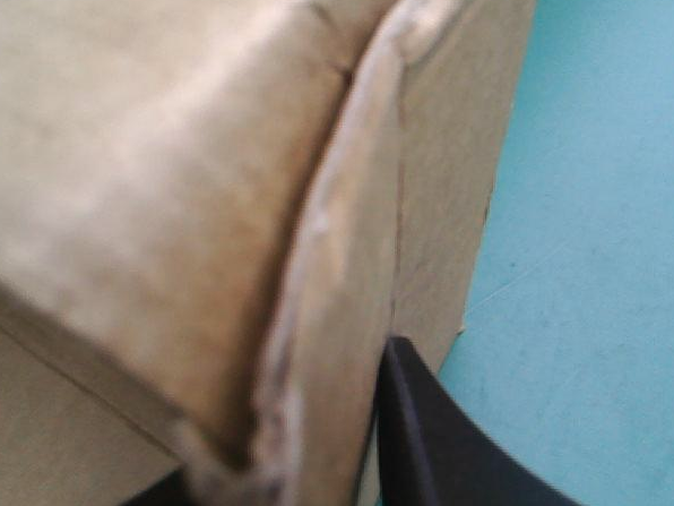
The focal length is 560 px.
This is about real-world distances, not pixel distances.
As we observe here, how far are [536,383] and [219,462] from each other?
0.554ft

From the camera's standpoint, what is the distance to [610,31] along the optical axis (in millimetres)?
292

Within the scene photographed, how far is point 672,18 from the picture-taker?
11.43 inches

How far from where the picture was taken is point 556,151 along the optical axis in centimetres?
26.1

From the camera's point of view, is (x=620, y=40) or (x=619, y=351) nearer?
(x=619, y=351)

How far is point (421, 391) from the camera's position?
94 mm

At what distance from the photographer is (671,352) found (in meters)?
0.214

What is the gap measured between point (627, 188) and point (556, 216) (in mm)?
35

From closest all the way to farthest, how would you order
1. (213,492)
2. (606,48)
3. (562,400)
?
1. (213,492)
2. (562,400)
3. (606,48)

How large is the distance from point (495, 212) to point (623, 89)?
97mm

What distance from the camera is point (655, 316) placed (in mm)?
221

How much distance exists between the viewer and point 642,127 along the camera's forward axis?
0.860ft

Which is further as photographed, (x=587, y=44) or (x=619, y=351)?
(x=587, y=44)

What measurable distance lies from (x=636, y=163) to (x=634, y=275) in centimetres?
5.8

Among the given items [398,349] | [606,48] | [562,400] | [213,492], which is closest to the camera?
[213,492]

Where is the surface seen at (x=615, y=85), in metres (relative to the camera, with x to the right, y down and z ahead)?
(0.139, -0.083, 0.275)

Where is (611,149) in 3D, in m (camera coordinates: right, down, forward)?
(0.127, -0.048, 0.258)

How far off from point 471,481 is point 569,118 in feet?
0.788

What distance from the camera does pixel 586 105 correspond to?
27.1cm

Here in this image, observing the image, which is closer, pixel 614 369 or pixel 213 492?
pixel 213 492

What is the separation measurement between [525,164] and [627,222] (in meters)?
0.050

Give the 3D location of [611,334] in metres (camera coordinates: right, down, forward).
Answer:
(0.107, 0.032, 0.219)

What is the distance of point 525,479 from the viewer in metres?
0.071
